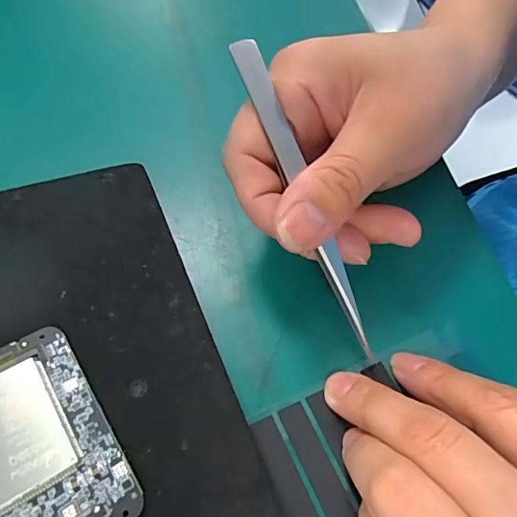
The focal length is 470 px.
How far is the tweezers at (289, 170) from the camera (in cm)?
17.2
